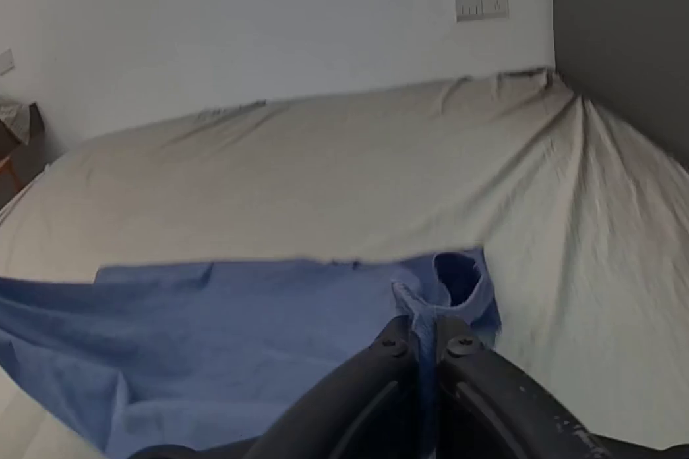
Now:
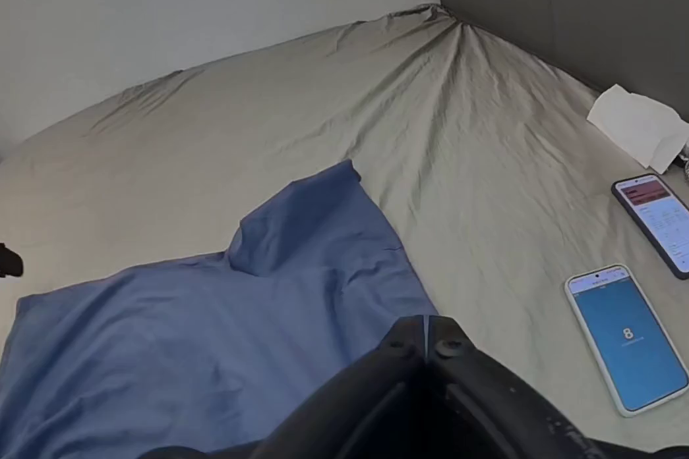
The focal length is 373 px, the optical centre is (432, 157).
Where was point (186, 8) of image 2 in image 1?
[277, 37]
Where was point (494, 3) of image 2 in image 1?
[627, 85]
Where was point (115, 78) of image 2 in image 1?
[193, 98]
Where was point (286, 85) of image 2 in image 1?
[382, 152]
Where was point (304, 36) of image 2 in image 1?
[404, 87]
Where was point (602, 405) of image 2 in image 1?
out of view
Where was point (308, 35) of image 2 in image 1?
[407, 86]
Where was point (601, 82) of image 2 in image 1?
out of view
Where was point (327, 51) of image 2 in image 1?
[430, 111]
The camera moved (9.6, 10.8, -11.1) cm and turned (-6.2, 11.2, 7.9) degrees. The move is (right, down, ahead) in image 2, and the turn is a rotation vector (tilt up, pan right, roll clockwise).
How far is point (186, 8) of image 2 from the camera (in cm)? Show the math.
Same point in image 1: (277, 37)
Lens distortion: too large to triangulate
Depth by eye ≈ 107.9 cm
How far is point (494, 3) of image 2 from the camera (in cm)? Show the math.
Same point in image 1: (627, 85)
Lens distortion: too large to triangulate
Depth by eye ≈ 94.0 cm
